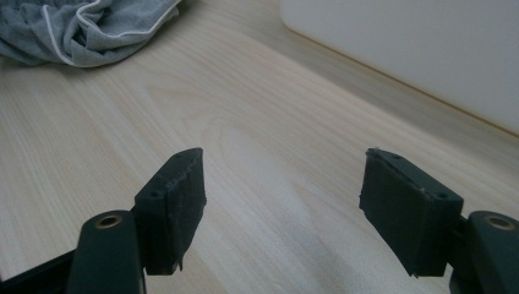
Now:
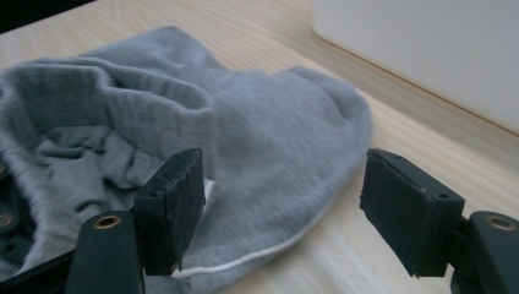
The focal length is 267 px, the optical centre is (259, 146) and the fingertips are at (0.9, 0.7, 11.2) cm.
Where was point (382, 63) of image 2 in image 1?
[361, 57]
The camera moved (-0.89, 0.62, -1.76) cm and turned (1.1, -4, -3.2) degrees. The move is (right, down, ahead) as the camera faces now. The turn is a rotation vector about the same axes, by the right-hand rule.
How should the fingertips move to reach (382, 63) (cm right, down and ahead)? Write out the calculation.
In image 1: (361, 57)
Lens distortion: small
With the camera's turn undone = (361, 57) rotated by (-1.1, 4, 3.2) degrees = (387, 67)
Disparity in x = 387 - 382 = 5 px, too small to triangulate
Depth ≈ 23.7 cm
Right of the camera ≈ 11.0 cm
Down from the camera ≈ -7.5 cm
From the fingertips = (right, down, depth) - fingertips = (11.0, -7.5, 23.7) - (0.9, 0.7, 11.2) = (10.1, -8.2, 12.5) cm
Between the fingers? no
